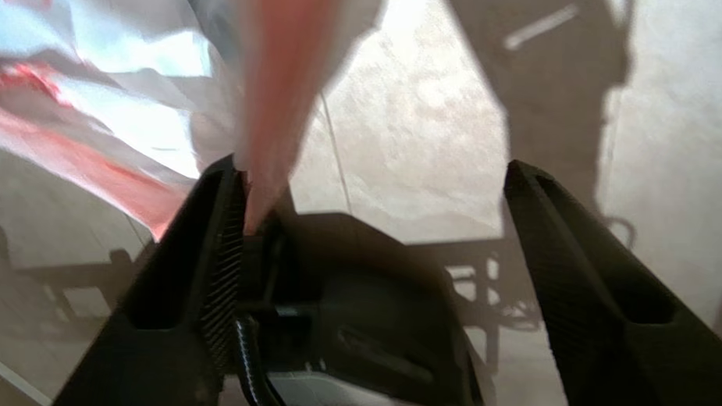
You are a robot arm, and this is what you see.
The 3D distance between the spot at pixel (698, 295) and the spot at pixel (479, 372) comes to 34.2 centimeters.
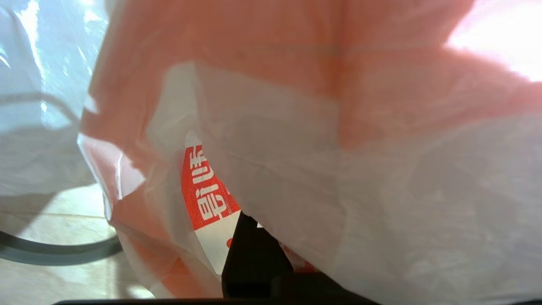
The 3D distance between the spot at pixel (86, 206) and the spot at pixel (81, 212) comes to 1.0 centimeters.
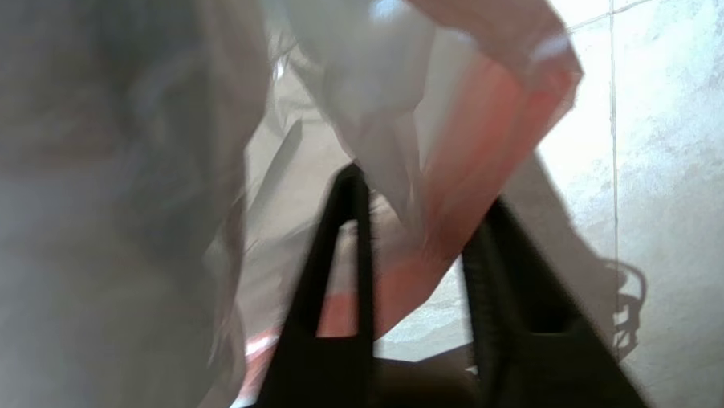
The 3D distance between the spot at pixel (650, 248) and the spot at pixel (573, 244) comes to 10.2 centimeters.
